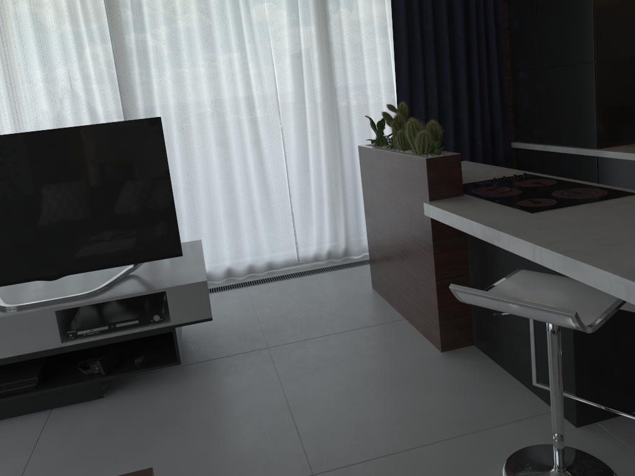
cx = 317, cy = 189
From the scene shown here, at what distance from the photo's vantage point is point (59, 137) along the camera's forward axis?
255cm

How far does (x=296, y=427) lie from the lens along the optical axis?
221 centimetres

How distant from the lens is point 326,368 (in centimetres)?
266

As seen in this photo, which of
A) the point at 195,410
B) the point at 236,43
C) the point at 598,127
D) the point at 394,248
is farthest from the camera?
the point at 236,43

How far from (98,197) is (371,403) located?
1.58 metres

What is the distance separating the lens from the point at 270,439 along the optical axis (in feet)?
7.05

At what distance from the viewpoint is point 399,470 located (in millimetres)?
1896

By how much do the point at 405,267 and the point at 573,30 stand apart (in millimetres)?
2014

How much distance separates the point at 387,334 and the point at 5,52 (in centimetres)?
304

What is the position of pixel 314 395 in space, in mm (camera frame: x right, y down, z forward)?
(-12, 917, 2431)

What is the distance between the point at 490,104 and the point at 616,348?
9.27ft

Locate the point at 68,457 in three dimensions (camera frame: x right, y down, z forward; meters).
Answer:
(-0.99, 1.07, 2.19)

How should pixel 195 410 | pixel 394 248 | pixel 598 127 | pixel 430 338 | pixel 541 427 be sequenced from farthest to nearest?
pixel 598 127 > pixel 394 248 > pixel 430 338 > pixel 195 410 > pixel 541 427

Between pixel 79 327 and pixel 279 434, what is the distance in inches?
41.6

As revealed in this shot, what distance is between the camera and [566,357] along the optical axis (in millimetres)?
2010

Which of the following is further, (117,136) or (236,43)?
(236,43)

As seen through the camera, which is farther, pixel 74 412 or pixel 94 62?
pixel 94 62

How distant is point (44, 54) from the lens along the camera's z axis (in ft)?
12.0

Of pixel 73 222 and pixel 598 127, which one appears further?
pixel 598 127

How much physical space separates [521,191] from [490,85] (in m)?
2.15

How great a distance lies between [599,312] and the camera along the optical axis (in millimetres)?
1497

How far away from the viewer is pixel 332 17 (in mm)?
4125

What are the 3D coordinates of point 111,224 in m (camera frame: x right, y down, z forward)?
(-1.00, 0.17, 2.66)
